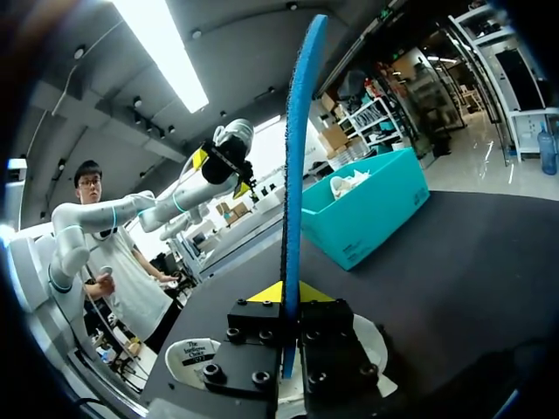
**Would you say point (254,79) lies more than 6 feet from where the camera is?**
Yes.

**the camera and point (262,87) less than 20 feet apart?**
Yes.

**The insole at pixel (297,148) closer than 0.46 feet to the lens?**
Yes.

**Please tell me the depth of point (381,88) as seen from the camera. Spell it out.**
Seven feet.

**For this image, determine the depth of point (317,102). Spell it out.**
Fifteen feet.

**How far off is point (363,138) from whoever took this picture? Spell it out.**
Twelve feet.

